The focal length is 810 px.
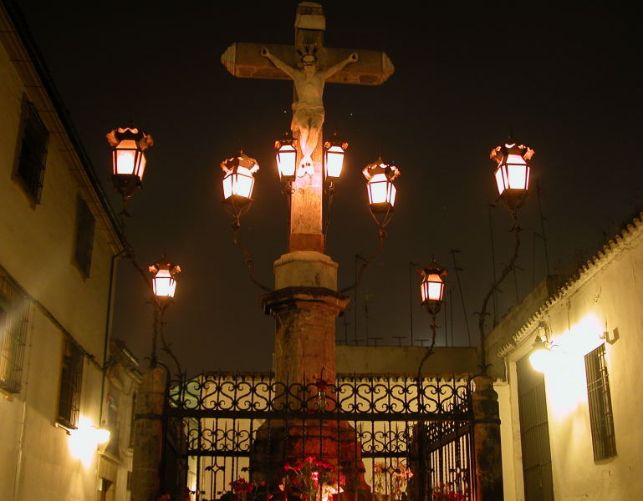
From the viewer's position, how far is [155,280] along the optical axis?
39.5 feet

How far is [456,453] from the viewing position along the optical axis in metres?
8.34

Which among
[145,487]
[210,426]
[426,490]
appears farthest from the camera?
[210,426]

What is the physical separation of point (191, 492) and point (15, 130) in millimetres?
5882

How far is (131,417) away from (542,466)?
1155cm

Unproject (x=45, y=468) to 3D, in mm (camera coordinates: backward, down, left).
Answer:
(-13148, 3531, 4474)

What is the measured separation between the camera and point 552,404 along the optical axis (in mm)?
16688

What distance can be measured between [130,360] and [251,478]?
517 inches

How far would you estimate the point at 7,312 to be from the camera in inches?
437

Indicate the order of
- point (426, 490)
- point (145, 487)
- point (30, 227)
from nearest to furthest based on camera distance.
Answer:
1. point (145, 487)
2. point (426, 490)
3. point (30, 227)

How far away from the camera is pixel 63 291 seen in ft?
47.1

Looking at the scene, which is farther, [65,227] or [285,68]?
[65,227]

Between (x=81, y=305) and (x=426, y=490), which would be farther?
(x=81, y=305)

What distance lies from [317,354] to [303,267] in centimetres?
109

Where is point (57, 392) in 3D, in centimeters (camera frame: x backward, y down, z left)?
(-1386, 242, 452)

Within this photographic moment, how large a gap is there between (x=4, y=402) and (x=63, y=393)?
3632 mm

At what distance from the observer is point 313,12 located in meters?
11.3

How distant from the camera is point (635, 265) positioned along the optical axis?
484 inches

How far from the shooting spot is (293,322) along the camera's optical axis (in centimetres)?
953

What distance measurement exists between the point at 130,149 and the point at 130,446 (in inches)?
634

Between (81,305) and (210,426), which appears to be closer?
(81,305)

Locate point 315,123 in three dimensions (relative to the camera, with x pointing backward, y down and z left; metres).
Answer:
(-10.84, -1.70, 0.08)

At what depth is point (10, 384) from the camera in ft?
36.2
